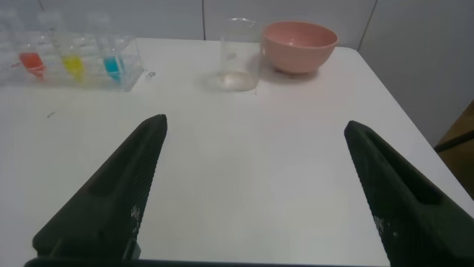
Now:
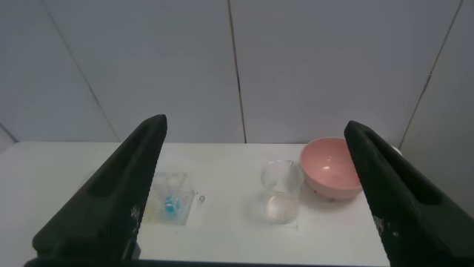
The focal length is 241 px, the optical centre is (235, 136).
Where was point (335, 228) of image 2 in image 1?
[295, 95]
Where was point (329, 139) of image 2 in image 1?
[294, 23]
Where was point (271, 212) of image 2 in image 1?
[228, 83]
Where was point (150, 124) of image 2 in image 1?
on the gripper
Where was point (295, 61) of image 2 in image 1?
out of view
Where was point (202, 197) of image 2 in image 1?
[152, 73]
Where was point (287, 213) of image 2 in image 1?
[246, 83]
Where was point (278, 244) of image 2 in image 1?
[234, 104]
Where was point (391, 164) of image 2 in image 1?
on the gripper
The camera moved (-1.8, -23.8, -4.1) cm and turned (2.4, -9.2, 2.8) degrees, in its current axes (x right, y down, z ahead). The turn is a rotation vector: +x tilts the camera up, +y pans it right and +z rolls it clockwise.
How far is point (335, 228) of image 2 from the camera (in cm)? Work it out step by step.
Match in image 1: (295, 95)
Lens distortion: small
Corrected for the turn = (295, 95) rotated by (-2.4, 9.2, -2.8) degrees = (336, 99)
Parallax in y = 99 - 228 = -129 px
Pixels from centre = 99 - 136 = -37 px
Depth = (focal length * move down - pixels from centre * move ahead) / parallax = (241 * (-23.8) - (-37) * (-4.1)) / (-129) = (-5735.8 - 151.7) / (-129) = -5887.5 / (-129) = 45.6 cm
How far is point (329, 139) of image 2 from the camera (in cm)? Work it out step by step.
Match in image 1: (294, 23)
Lens distortion: small
Corrected for the turn = (294, 23) rotated by (-2.4, 9.2, -2.8) degrees = (330, 26)
Parallax in y = 26 - 139 = -113 px
Pixels from centre = 26 - 136 = -110 px
Depth = (focal length * move down - pixels from centre * move ahead) / parallax = (241 * (-23.8) - (-110) * (-4.1)) / (-113) = (-5735.8 - 451) / (-113) = -6186.8 / (-113) = 54.8 cm
